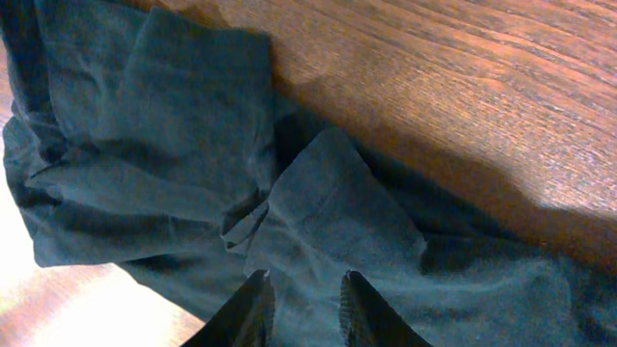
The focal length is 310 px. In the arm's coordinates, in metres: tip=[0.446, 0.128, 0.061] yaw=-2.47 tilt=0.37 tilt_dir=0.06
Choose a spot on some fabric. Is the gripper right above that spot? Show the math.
Fabric: at (183, 179)
Where the gripper would land: (334, 236)
Offset right in the picture ≈ -0.079 m
Offset up in the picture ≈ 0.017 m
Picture right, in the arm's axes = (cos(yaw), sin(yaw)) = (cos(-2.47), sin(-2.47)) = (-0.783, -0.622)
Picture up, in the arm's axes = (-sin(yaw), cos(yaw)) = (0.622, -0.783)
Move = offset right · picture right + offset up · picture up = -0.079 · (-0.783, -0.622) + 0.017 · (0.622, -0.783) = (0.072, 0.036) m
New position = tip + move = (0.446, 0.128) + (0.072, 0.036) = (0.518, 0.164) m
Length of the move = √(0.072² + 0.036²) = 0.080 m
Lined up (within 0.02 m)? 0.080 ≥ 0.02, so no
